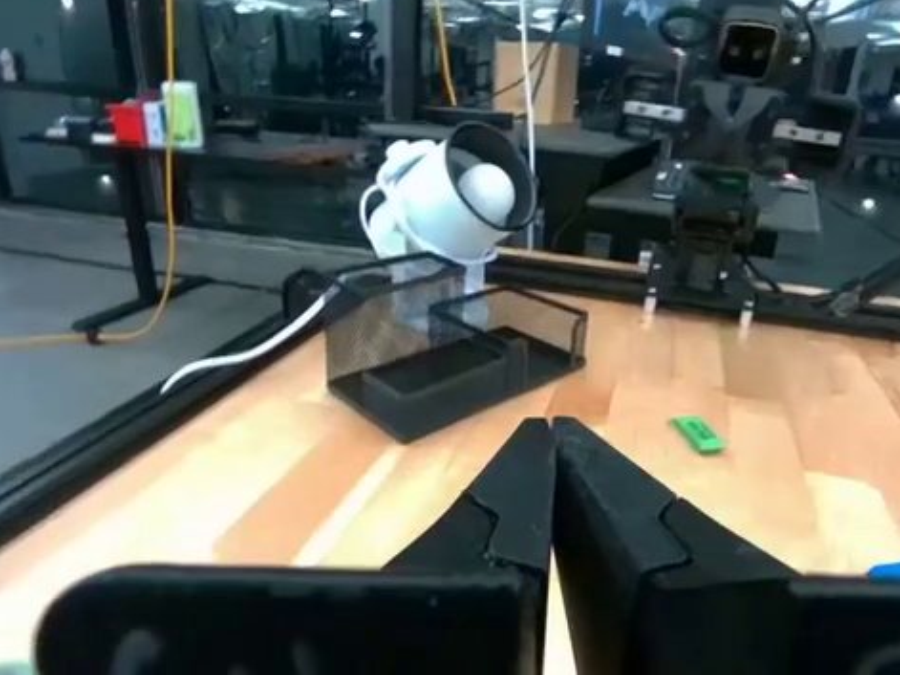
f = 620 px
Determine the axial distance between the fingertips and the black organizer located at (448,350). Answer in centimetres.
39.1 centimeters

The black organizer located at (448,350) is on the left or the right of the end effector?
Left

